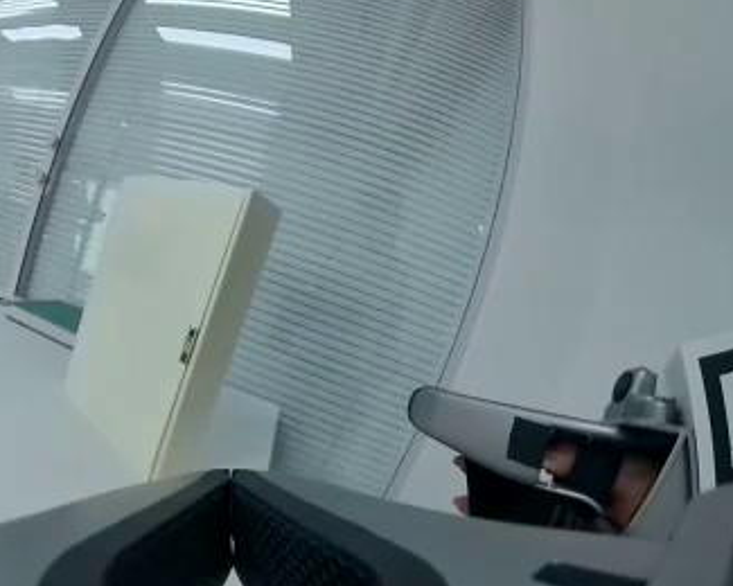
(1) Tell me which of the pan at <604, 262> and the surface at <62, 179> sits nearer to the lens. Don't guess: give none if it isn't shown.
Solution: none
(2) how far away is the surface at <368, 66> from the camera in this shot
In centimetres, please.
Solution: About 74.7 centimeters from the camera.
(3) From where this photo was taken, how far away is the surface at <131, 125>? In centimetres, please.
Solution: The camera is 63.7 centimeters from the surface at <131, 125>.
